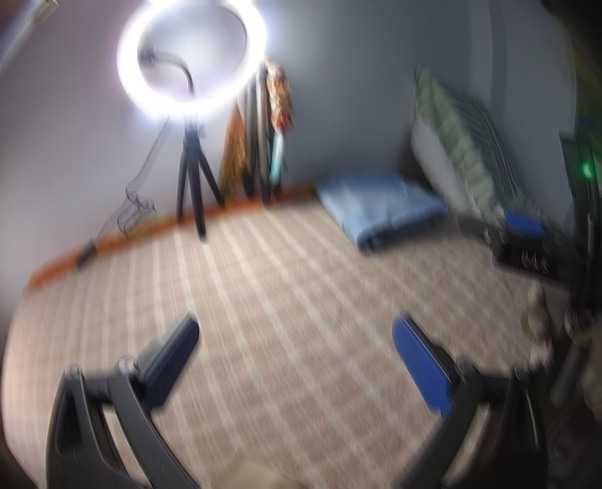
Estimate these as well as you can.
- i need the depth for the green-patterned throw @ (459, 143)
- 50 cm
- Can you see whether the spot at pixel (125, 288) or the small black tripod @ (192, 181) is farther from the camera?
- The small black tripod @ (192, 181)
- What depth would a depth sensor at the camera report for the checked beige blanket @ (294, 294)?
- 29 cm
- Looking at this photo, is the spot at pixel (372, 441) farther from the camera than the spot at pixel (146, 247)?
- No
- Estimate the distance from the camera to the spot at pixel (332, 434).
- 15 cm
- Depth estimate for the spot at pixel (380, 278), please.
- 32 cm
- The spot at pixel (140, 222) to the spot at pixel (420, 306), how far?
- 54 cm
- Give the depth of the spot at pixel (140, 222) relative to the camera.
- 42 cm
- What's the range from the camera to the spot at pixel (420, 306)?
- 27 cm
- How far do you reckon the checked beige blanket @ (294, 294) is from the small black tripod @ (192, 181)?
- 25 cm
